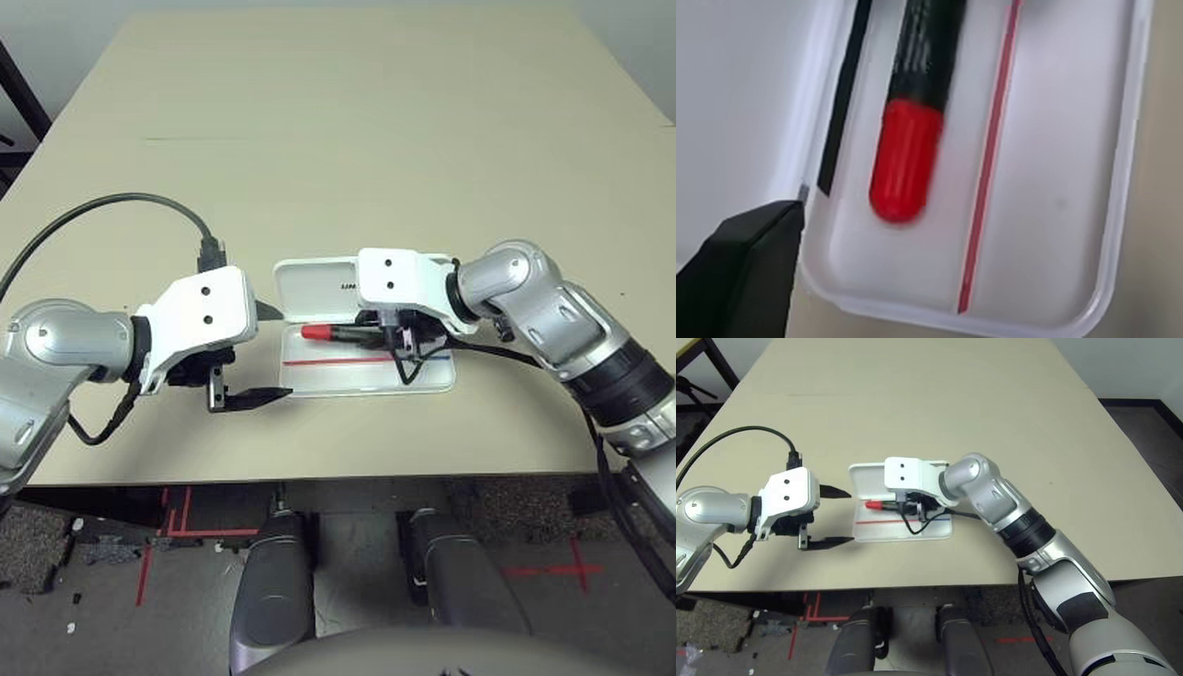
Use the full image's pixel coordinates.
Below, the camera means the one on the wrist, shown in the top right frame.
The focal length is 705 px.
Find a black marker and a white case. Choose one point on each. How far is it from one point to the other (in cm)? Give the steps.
Black marker: pixel (928, 11), depth ≈ 20.8 cm
White case: pixel (1062, 258), depth ≈ 19.5 cm
Difference in the image plane ≈ 8.1 cm
Depth difference = 20.8 - 19.5 = 1.3 cm
Distance = sqrt(difference in the image plane^2 + depth difference^2) = sqrt(8.1^2 + 1.3^2) = 8.2 cm
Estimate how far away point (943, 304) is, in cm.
19.7
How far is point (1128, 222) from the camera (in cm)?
19.4
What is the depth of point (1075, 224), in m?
0.196
